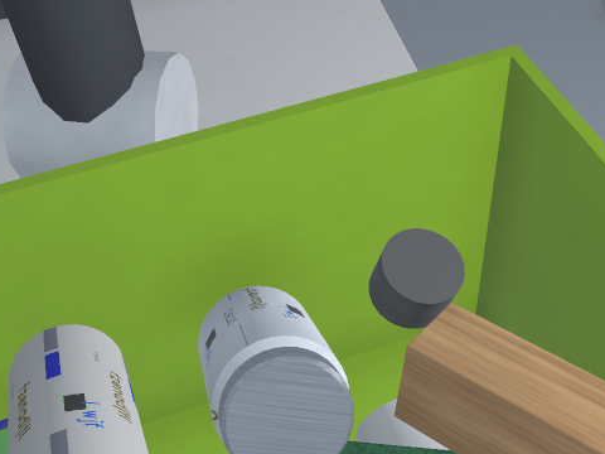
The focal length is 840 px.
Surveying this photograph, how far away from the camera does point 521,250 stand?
0.470m

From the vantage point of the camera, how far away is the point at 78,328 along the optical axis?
38.4 cm

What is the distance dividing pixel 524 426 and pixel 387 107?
0.165 meters

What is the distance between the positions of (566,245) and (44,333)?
0.254 meters

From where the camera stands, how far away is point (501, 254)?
50.0 centimetres

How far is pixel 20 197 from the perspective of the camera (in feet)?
1.242

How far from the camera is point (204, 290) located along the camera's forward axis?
0.464 metres

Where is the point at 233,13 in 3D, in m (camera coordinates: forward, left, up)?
(0.853, 0.070, 0.218)

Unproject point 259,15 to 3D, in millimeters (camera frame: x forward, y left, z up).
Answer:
(846, 44, 213)

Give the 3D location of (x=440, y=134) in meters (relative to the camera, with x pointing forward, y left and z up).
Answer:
(0.438, -0.072, 0.049)

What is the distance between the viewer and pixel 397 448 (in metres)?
0.387

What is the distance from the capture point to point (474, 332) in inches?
14.80

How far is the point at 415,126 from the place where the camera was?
1.405 feet

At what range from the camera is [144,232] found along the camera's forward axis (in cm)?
41.9

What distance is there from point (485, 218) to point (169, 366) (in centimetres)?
21.0
